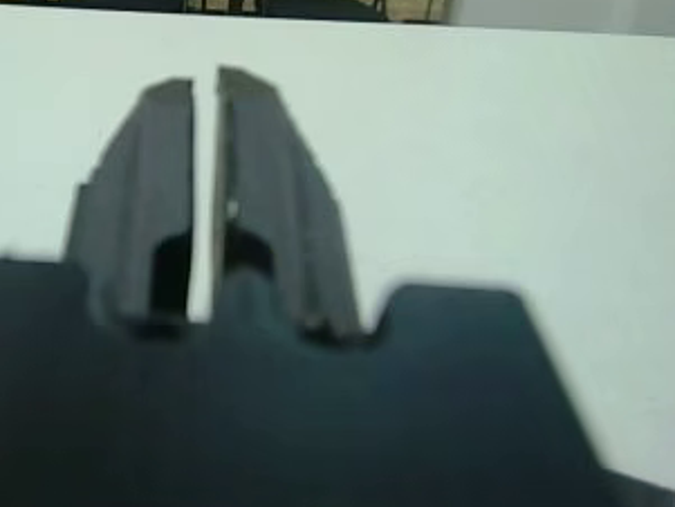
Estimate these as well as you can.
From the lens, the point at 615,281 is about 27.9 centimetres away.
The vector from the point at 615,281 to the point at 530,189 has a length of 8.5 centimetres.
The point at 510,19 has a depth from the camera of 287.9 centimetres.
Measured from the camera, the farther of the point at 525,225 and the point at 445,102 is the point at 445,102.
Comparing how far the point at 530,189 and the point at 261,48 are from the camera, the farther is the point at 261,48.
